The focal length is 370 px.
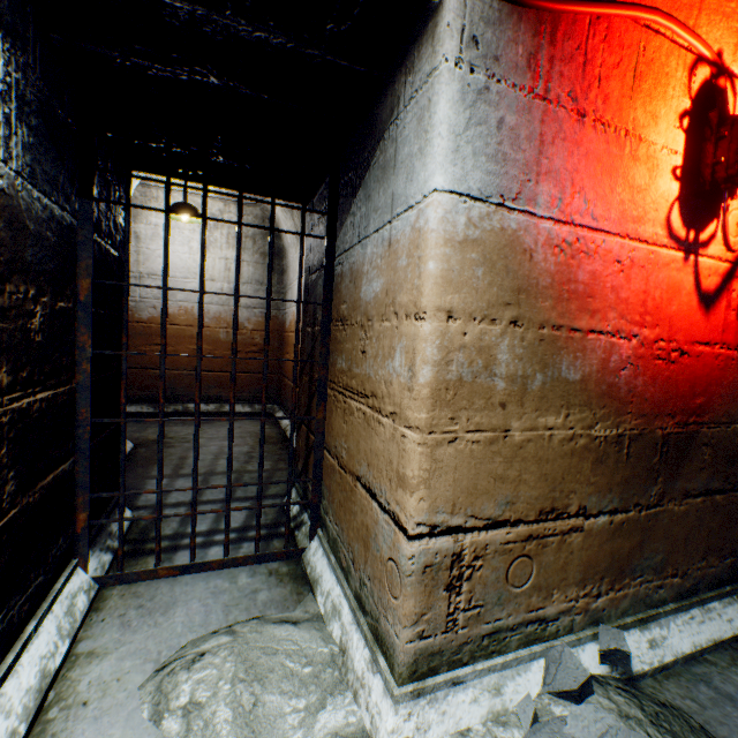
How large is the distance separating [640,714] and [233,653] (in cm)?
131

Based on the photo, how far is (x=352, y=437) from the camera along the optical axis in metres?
1.56

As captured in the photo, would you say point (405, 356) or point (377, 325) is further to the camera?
point (377, 325)

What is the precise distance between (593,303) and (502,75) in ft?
2.45

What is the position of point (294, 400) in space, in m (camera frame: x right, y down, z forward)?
(-0.38, 0.16, 1.91)

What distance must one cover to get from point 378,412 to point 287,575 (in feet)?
3.67

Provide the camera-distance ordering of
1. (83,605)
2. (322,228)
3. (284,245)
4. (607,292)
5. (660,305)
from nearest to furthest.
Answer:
(607,292) → (660,305) → (83,605) → (322,228) → (284,245)

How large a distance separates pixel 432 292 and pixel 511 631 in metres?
1.15

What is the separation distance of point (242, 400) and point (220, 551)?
3.85 m

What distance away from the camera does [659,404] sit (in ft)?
4.64

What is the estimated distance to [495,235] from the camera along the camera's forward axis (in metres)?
1.08

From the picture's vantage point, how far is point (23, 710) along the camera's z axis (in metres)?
1.06

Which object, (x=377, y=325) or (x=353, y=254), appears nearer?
(x=377, y=325)

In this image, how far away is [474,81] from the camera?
3.31ft

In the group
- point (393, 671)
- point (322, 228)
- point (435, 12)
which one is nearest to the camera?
point (435, 12)

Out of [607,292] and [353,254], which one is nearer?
[607,292]

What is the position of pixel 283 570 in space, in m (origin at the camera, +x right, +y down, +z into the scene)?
(-0.44, 1.03, 1.88)

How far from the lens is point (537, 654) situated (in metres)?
1.27

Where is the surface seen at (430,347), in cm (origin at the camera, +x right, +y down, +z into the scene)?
(17, -6, 103)

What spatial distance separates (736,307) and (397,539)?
1.67 m

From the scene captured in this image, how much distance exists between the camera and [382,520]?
4.07ft

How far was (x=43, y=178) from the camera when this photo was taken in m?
1.21

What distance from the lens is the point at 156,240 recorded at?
16.5 feet
